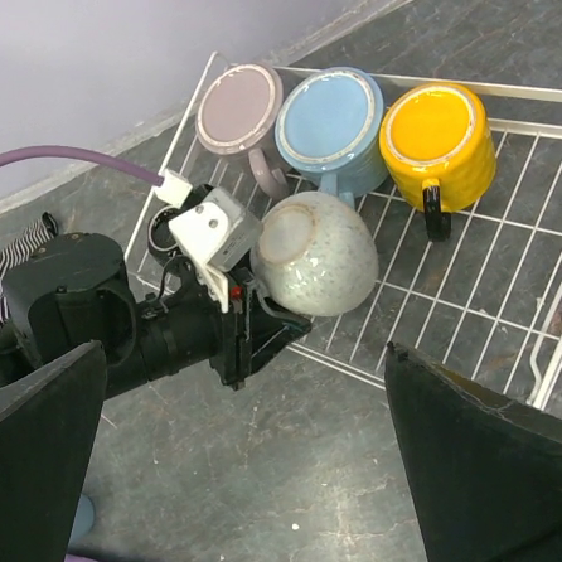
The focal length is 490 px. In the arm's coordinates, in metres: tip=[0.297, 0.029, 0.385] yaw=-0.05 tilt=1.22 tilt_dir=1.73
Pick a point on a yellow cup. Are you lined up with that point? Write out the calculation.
Yellow cup: pixel (435, 144)
Where the gripper would land if lowered straight down: (439, 414)
Error right in the image ≈ 0.039 m
Error up in the image ≈ 0.201 m
Image right, in the arm's axes = (cos(yaw), sin(yaw)) = (cos(-0.05), sin(-0.05)) = (0.999, -0.050)
Image up, in the arm's axes = (-sin(yaw), cos(yaw)) = (0.050, 0.999)
Move = error right × image right + error up × image up = 0.039 × (0.999, -0.050) + 0.201 × (0.050, 0.999) = (0.049, 0.199) m
New position = tip + move = (0.297, 0.029) + (0.049, 0.199) = (0.346, 0.228) m
Length of the move = √(0.049² + 0.199²) = 0.205 m
Lined up (within 0.02 m)? 0.205 ≥ 0.02, so no
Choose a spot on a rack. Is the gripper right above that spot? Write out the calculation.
Rack: pixel (492, 299)
Where the gripper would land if lowered straight down: (439, 414)
Error right in the image ≈ 0.059 m
Error up in the image ≈ 0.105 m
Image right, in the arm's axes = (cos(yaw), sin(yaw)) = (cos(-0.05), sin(-0.05)) = (0.999, -0.050)
Image up, in the arm's axes = (-sin(yaw), cos(yaw)) = (0.050, 0.999)
Move = error right × image right + error up × image up = 0.059 × (0.999, -0.050) + 0.105 × (0.050, 0.999) = (0.064, 0.102) m
New position = tip + move = (0.297, 0.029) + (0.064, 0.102) = (0.361, 0.131) m
Length of the move = √(0.064² + 0.102²) = 0.120 m
Lined up (within 0.02 m)? 0.120 ≥ 0.02, so no
